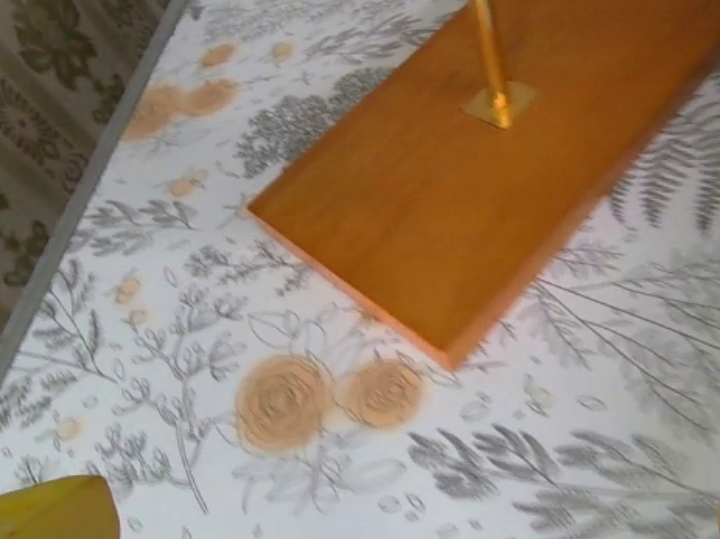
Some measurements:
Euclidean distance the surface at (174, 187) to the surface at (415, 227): 0.150m
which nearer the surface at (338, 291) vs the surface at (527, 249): the surface at (527, 249)
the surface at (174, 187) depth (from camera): 0.327m
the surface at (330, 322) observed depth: 0.249m
